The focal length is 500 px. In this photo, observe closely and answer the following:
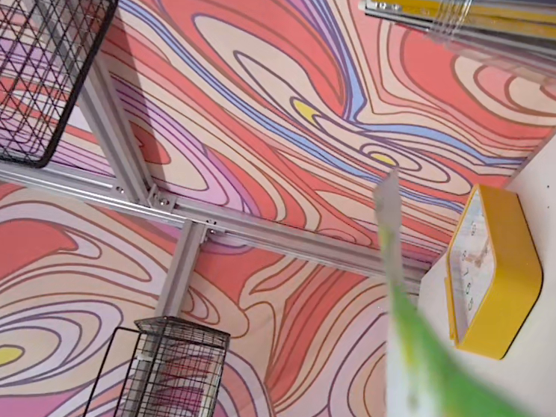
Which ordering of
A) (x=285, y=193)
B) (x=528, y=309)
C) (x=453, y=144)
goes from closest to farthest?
(x=528, y=309)
(x=453, y=144)
(x=285, y=193)

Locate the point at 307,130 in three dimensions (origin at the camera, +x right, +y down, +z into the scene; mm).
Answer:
(40, -85, 625)

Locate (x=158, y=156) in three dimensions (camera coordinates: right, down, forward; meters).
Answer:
(-0.153, -0.062, 0.790)

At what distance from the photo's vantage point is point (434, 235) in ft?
2.435

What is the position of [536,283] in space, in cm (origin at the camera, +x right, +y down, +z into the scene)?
(20.5, 5.6, 36.4)

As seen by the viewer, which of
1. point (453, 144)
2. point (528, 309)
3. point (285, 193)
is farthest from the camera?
point (285, 193)

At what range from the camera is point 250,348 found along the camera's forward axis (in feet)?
2.647

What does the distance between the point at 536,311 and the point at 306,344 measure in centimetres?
48.7

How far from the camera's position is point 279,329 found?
820 millimetres

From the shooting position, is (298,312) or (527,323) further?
(298,312)

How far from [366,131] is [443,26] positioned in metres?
0.304

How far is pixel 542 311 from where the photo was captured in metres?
0.356

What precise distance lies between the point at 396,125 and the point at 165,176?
1.321ft

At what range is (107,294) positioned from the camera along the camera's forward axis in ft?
2.732

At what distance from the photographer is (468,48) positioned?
0.952ft

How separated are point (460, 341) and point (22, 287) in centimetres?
65.2

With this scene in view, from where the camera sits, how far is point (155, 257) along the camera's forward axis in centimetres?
85.8

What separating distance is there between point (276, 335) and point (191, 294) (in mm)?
142

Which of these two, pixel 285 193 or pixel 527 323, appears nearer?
pixel 527 323

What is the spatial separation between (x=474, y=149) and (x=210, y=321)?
483 millimetres

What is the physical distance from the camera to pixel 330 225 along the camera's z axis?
0.819 meters

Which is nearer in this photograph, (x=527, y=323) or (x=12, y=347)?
(x=527, y=323)

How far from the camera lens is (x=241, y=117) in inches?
25.51
